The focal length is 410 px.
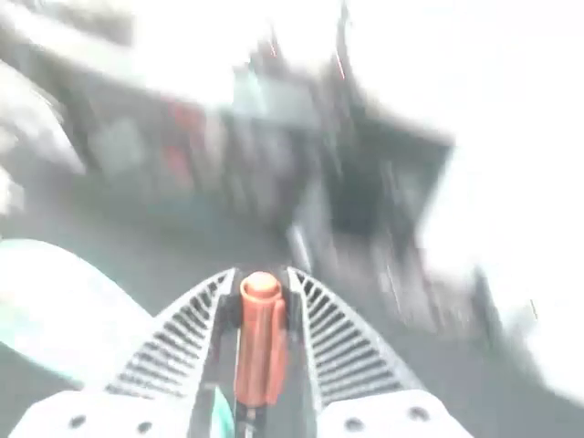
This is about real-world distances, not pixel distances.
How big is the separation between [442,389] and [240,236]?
0.300 m

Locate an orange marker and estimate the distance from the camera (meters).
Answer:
(260,347), 0.128 meters

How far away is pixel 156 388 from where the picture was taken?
0.084 m

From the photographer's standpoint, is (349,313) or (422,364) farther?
(422,364)

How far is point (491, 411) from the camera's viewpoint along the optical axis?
40.6 centimetres

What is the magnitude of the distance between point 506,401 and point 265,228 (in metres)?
0.346

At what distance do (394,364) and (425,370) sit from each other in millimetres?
385

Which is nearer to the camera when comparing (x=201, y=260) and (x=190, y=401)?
(x=190, y=401)

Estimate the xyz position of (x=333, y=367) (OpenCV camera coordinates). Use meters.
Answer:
(0.010, 0.034, 0.091)

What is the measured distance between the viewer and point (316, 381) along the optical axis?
0.088 metres

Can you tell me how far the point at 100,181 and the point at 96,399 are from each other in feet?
1.961

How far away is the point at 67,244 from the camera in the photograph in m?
0.503

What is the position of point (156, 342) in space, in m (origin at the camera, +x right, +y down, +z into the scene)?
(-0.030, 0.029, 0.095)

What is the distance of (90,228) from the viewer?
20.88 inches

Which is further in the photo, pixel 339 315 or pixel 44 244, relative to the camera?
pixel 44 244

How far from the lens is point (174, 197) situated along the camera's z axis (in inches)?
24.18

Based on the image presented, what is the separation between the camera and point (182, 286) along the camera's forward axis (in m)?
0.475

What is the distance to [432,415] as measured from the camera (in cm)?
7.5
